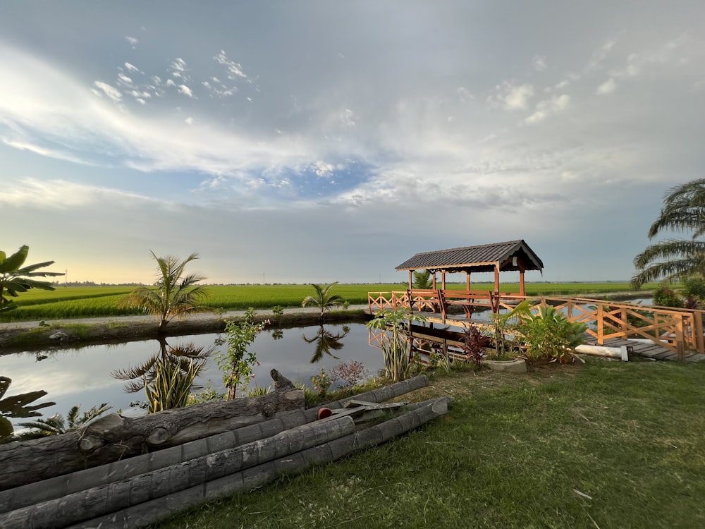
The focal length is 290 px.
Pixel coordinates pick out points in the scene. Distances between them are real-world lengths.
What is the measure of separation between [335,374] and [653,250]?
1564 centimetres

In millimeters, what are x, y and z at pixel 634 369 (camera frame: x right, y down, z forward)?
(5603, 2097, 5742)

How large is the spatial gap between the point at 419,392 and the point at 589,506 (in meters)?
2.79

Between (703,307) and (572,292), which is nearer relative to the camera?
(703,307)

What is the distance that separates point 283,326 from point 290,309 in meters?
4.28

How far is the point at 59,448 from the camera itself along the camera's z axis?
2.48 metres

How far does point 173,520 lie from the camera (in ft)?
7.03

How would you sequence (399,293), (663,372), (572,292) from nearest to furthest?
(663,372) → (399,293) → (572,292)

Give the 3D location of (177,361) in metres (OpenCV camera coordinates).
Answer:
(-4.93, 2.73, 8.12)

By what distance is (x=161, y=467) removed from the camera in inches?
98.4

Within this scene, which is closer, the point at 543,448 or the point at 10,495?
the point at 10,495

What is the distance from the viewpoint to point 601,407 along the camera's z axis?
4.04 metres

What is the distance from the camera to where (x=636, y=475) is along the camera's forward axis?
2.57 metres

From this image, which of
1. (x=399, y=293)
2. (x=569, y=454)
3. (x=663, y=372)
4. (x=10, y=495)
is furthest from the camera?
(x=399, y=293)

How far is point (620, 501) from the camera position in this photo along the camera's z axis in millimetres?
2262

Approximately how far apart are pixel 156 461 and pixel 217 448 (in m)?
0.48

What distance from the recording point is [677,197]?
41.6 ft

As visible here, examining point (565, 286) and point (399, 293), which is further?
point (565, 286)

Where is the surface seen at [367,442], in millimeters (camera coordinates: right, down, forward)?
(159, 1866, 3025)

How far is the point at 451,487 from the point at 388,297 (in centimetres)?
2397

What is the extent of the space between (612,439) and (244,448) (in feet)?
12.8

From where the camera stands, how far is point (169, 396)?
4.08 m

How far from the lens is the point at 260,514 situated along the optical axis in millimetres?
2154
